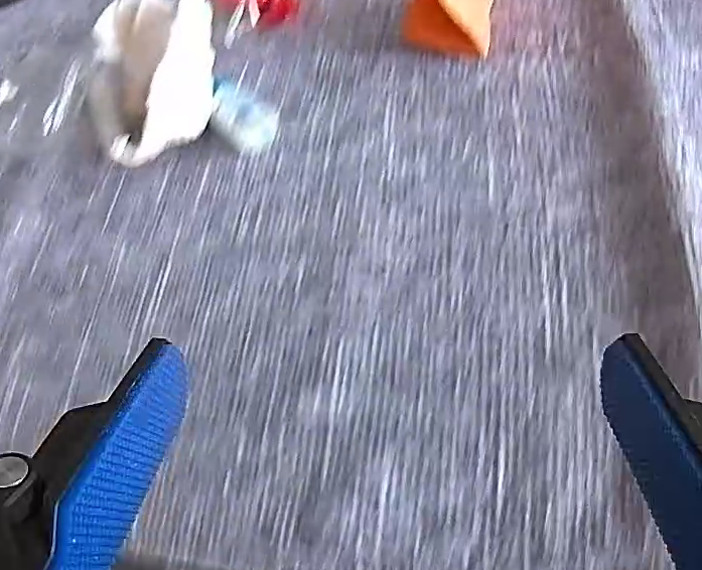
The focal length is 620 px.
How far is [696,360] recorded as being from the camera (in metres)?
0.153

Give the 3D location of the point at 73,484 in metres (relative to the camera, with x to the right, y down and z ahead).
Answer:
(-0.038, 0.028, 0.076)

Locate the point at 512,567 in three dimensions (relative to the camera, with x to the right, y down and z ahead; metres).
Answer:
(0.041, 0.076, 0.149)

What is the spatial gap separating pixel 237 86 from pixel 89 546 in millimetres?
246

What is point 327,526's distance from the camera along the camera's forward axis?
170 millimetres

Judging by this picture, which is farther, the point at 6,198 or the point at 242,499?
the point at 6,198

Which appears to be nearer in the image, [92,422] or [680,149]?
[92,422]

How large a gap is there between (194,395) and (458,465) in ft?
0.301

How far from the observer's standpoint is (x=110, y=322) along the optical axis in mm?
234

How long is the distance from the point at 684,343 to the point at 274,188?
0.160 meters

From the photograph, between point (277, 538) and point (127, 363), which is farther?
point (127, 363)

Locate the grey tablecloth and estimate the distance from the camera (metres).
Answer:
(490, 229), 0.201 metres

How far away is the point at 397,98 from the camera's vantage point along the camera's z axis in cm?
24.5

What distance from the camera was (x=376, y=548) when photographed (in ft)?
0.535

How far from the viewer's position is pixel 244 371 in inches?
8.07

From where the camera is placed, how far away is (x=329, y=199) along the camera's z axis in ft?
0.751

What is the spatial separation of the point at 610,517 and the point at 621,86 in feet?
0.506

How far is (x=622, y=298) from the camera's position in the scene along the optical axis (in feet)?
0.568
